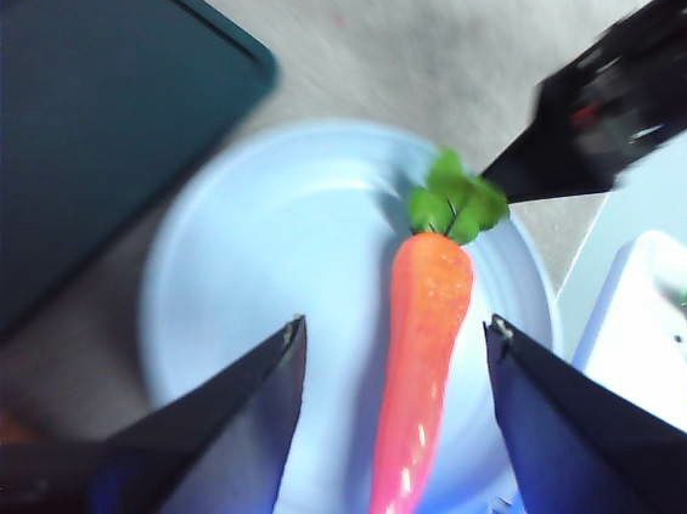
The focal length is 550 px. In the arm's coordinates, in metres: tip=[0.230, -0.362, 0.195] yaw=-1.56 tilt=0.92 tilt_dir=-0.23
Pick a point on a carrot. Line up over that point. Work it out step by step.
Carrot: pixel (426, 345)
Going straight down, the gripper lands at: (293, 446)
Offset right in the picture ≈ 0.058 m
Offset up in the picture ≈ 0.045 m
Picture right, in the arm's axes = (cos(yaw), sin(yaw)) = (cos(-1.56), sin(-1.56)) = (0.011, -1.000)
Picture up, in the arm's axes = (-sin(yaw), cos(yaw)) = (1.000, 0.011)
Move = offset right × picture right + offset up × picture up = 0.058 × (0.011, -1.000) + 0.045 × (1.000, 0.011) = (0.046, -0.058) m
New position = tip + move = (0.230, -0.362) + (0.046, -0.058) = (0.276, -0.420) m
Length of the move = √(0.046² + (-0.058)²) = 0.074 m
Already lined up (within 0.02 m)? 0.074 ≥ 0.02, so no
